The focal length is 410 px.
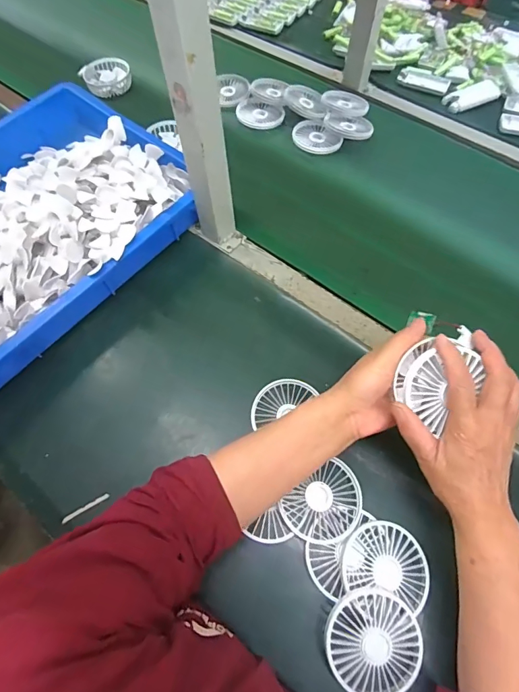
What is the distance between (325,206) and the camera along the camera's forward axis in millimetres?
719

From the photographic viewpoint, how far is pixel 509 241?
63.5 cm

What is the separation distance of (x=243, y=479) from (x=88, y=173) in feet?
1.541

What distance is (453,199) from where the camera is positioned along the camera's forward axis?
2.129ft

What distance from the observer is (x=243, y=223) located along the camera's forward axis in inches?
29.36

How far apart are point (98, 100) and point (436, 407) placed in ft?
2.505

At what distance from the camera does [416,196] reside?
2.204ft

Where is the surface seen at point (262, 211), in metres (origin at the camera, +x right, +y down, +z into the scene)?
(0.006, -0.252, 0.737)

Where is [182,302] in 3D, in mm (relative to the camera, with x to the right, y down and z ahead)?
(-110, -65, 575)

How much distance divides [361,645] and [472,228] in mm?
580

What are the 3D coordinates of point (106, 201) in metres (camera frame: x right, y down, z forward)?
(-0.203, -0.192, 0.522)

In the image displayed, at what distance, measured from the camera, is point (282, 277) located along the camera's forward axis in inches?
22.96

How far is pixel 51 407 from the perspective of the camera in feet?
1.742

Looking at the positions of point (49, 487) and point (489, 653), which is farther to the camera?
point (49, 487)

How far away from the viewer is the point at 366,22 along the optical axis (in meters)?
0.644

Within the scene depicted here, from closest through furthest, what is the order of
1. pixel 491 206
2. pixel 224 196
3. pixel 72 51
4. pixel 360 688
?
pixel 360 688 < pixel 224 196 < pixel 491 206 < pixel 72 51

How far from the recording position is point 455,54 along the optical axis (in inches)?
30.08

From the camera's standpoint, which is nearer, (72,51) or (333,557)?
(333,557)

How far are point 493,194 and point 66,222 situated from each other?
626mm

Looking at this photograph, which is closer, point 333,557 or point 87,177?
point 333,557

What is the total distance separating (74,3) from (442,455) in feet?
4.851

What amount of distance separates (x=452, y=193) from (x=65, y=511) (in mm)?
713

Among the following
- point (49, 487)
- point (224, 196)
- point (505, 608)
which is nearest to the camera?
point (505, 608)
